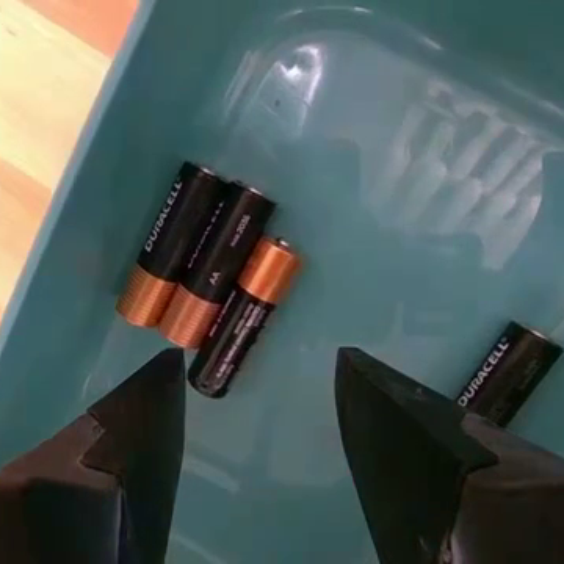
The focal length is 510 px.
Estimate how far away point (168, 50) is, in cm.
11.3
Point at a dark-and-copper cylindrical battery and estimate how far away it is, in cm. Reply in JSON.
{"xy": [273, 265], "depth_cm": 14.0}
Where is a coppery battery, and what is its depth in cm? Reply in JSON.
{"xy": [231, 235], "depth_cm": 14.0}
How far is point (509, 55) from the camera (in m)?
0.128
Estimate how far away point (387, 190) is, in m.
0.141
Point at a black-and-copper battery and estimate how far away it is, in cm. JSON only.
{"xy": [524, 353], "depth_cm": 13.5}
